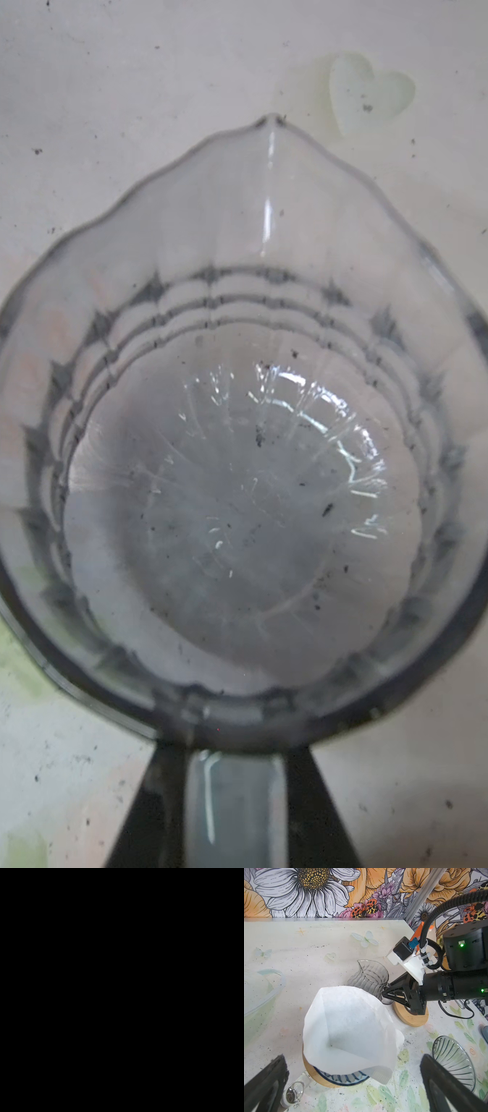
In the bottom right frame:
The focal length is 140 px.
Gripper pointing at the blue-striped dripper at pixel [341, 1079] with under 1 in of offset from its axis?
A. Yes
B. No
B. No
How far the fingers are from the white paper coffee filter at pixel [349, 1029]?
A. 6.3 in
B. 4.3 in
B. 4.3 in
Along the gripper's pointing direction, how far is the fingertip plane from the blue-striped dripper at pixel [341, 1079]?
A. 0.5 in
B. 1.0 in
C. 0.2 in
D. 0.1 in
B. 1.0 in
